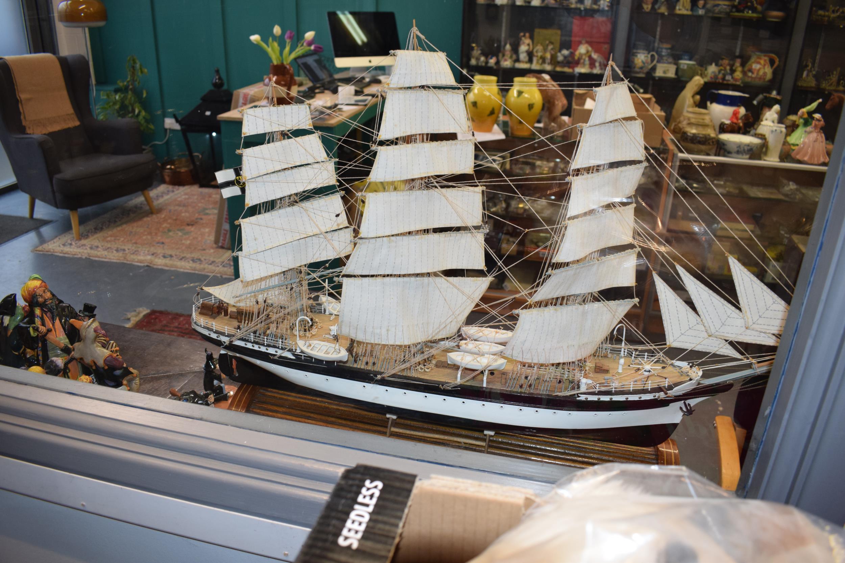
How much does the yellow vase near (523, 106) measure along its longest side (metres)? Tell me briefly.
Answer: About 0.27m.
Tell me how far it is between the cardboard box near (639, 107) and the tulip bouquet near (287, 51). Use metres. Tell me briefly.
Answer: Best guess: 1.68m.
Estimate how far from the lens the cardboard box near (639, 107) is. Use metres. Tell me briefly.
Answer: Close to 3.16m.
